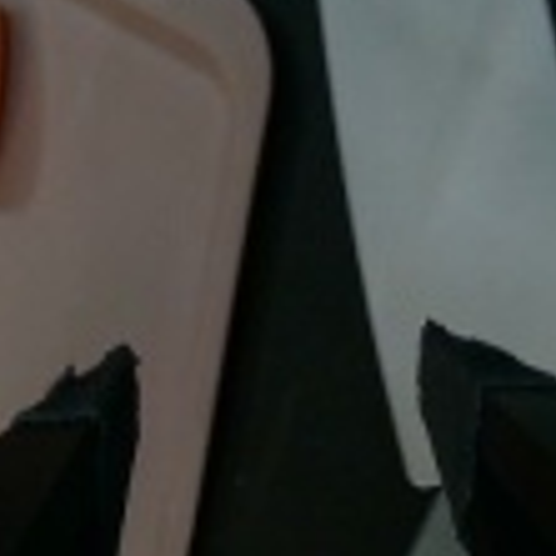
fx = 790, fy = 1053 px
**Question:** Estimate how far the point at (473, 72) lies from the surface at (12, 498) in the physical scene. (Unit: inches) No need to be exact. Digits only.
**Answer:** 5

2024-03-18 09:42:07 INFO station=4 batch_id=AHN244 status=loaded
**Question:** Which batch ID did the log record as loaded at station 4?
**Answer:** AHN244

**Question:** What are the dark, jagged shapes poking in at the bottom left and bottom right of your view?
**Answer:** My gripper's fingers

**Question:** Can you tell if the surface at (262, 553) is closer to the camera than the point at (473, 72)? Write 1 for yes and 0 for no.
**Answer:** 0

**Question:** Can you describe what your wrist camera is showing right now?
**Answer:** I see a dim, blurry close-up of a dark surface with a pinkish, round-cornered, tray-like object on the left and a pale grey-white flat item on the right. A bit of something reddish-orange shows at the left edge. The dark, jagged tips of my gripper come in from the lower corners.

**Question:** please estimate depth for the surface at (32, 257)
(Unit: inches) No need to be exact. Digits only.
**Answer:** 9

